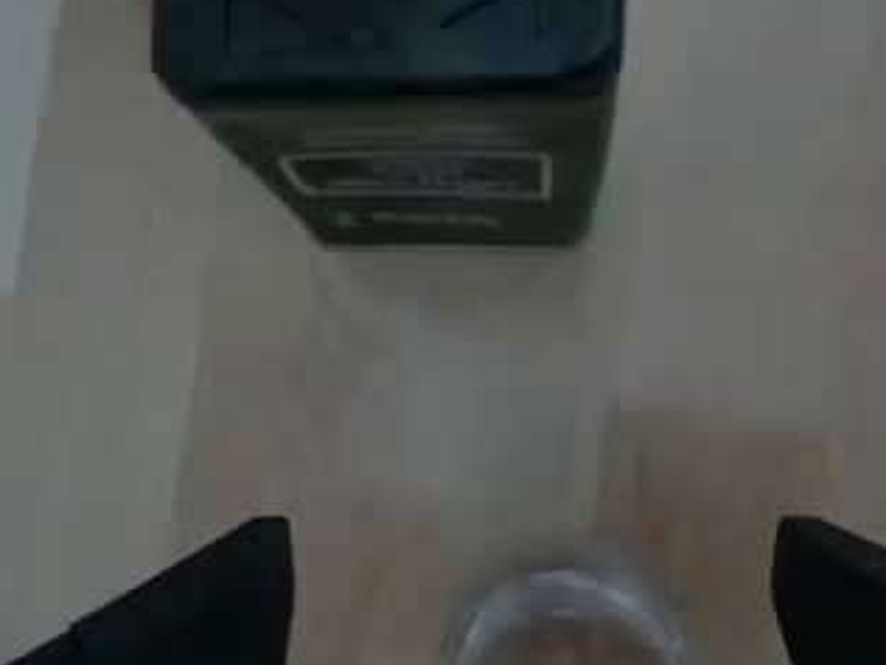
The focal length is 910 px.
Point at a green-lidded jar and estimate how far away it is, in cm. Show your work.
Pixel: (388, 23)
Edge pixels: (158, 71), (618, 71)
Size in pixels = 618 - 158 = 460 px
Actual size ~ 5.6 cm
Depth = focal length * actual size / size in pixels = 910 * 5.6 / 460 = 11.1 cm
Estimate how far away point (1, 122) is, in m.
0.206
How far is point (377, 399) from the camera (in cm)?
19.3
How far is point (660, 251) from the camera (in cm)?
18.9
